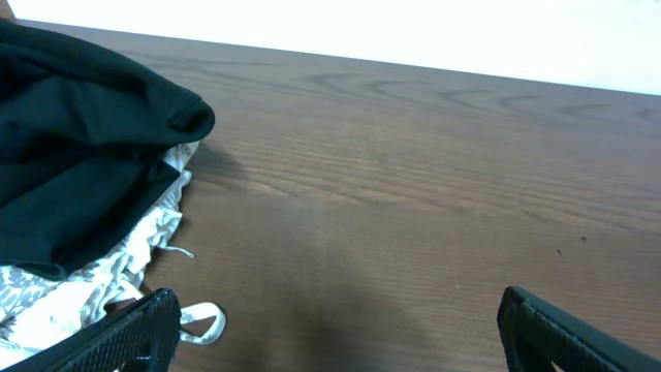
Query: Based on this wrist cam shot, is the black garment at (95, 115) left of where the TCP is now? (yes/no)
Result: yes
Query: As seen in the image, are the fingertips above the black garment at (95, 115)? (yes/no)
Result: no
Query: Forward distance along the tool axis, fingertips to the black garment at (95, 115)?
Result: around 12.0cm
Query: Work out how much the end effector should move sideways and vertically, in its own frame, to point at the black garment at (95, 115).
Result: left 13.7cm, up 2.5cm
